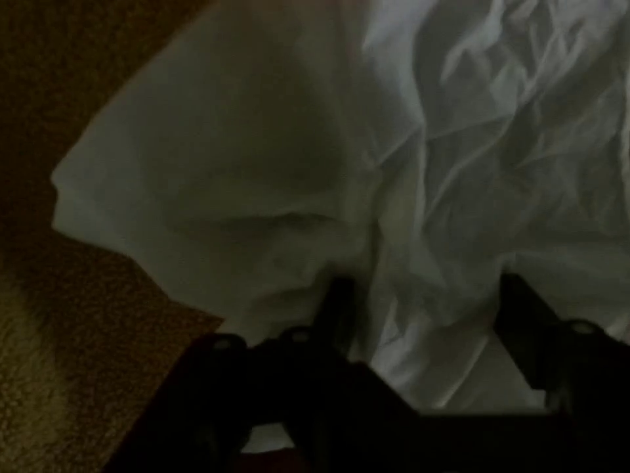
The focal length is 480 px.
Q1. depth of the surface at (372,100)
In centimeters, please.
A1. 13.8 centimeters

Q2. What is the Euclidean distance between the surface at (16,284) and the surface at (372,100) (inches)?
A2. 4.6 inches

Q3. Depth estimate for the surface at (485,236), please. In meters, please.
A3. 0.150 meters

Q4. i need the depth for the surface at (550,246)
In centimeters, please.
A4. 15.3 centimeters

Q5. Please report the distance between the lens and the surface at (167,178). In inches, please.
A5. 5.6 inches

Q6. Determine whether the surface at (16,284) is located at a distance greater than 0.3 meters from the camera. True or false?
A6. false

